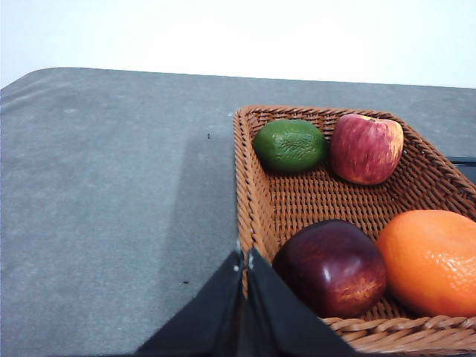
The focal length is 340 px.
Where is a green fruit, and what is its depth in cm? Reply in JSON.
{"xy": [288, 145], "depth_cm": 34.0}
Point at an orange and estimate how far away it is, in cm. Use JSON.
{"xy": [427, 245], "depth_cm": 20.9}
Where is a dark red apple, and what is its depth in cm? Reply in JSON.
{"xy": [329, 263], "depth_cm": 19.2}
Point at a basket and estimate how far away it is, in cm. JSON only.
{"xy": [278, 204], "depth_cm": 32.6}
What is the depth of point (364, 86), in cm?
71.0
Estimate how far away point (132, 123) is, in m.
0.483
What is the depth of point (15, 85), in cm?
58.6
